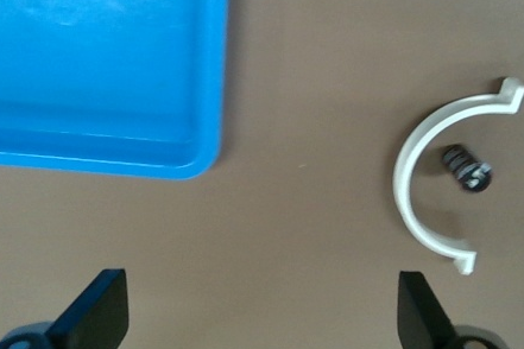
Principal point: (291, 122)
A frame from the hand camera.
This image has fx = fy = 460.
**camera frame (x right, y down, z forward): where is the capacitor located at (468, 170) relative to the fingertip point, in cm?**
16.2, -2.1, 22.9

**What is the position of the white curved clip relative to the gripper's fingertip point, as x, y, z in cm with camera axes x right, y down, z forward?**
19.9, -8.0, 23.9

